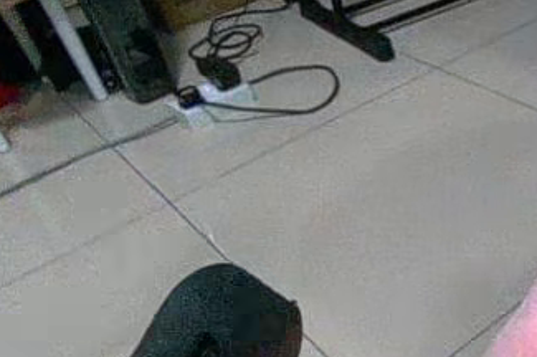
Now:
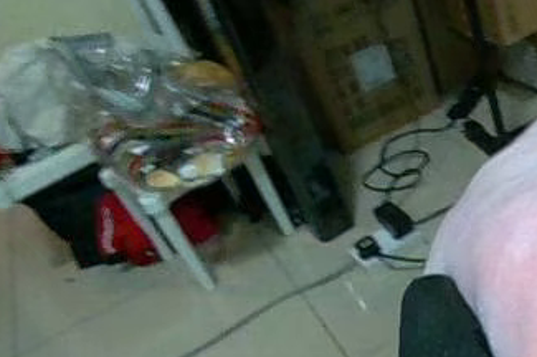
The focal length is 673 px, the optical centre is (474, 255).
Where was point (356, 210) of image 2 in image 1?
[179, 77]
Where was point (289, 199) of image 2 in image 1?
[102, 61]
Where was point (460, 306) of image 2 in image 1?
on the gripper
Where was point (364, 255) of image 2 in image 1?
[185, 104]
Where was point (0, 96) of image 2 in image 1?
out of view
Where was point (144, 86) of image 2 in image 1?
out of view
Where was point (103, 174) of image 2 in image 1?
out of view
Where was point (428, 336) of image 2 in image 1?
on the gripper
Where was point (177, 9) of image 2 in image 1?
out of view
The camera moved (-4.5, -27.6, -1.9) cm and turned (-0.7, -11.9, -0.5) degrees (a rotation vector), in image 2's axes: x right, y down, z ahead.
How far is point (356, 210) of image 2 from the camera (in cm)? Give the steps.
Match in image 1: (179, 77)
Lens distortion: small
Corrected for the turn = (179, 77) rotated by (0.7, 11.9, 0.5) degrees = (335, 78)
Disparity in y = 78 - 210 = -132 px
Pixels from centre = 78 - 255 = -177 px
Depth = (focal length * move down - pixels from centre * move ahead) / disparity = (673 * (-27.6) - (-177) * (-1.9)) / (-132) = (-18574.8 - 336.3) / (-132) = -18911.1 / (-132) = 143.3 cm
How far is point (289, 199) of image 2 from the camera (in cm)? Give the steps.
Match in image 1: (102, 61)
Lens distortion: small
Corrected for the turn = (102, 61) rotated by (0.7, 11.9, 0.5) degrees = (268, 66)
Disparity in y = 66 - 199 = -133 px
Pixels from centre = 66 - 255 = -189 px
Depth = (focal length * move down - pixels from centre * move ahead) / disparity = (673 * (-27.6) - (-189) * (-1.9)) / (-133) = (-18574.8 - 359.1) / (-133) = -18933.9 / (-133) = 142.4 cm
